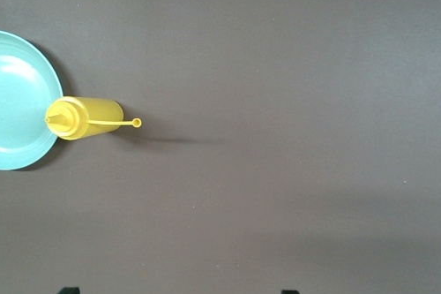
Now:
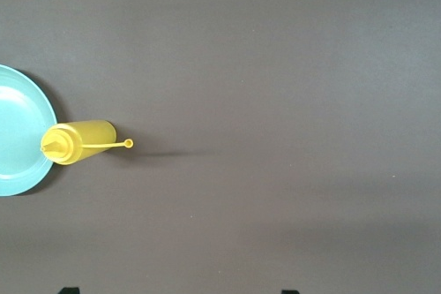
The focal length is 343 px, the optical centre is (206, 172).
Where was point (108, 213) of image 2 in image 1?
[109, 196]
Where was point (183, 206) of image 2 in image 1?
[186, 195]
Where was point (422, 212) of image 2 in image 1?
[430, 221]
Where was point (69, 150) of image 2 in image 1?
[74, 124]
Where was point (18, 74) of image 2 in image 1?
[27, 44]
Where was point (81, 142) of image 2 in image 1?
[87, 117]
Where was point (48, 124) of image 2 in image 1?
[55, 98]
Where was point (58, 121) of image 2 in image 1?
[65, 95]
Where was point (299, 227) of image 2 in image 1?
[303, 226]
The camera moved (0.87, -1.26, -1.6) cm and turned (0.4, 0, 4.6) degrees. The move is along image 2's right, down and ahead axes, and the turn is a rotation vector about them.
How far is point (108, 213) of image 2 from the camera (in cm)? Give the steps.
Same point in image 1: (109, 196)
Lens distortion: small
With the camera's turn undone = (109, 196) rotated by (-0.4, 0, -4.6) degrees = (111, 206)
Shift in y = 206 - 213 = -7 px, too small to triangulate
Depth by eye ≈ 55.2 cm
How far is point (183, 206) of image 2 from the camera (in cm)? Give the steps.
Same point in image 1: (186, 195)
Lens distortion: small
With the camera's turn undone = (186, 195) rotated by (-0.4, 0, -4.6) degrees = (188, 199)
Shift in y = 199 - 206 = -7 px, too small to triangulate
Depth by eye ≈ 54.5 cm
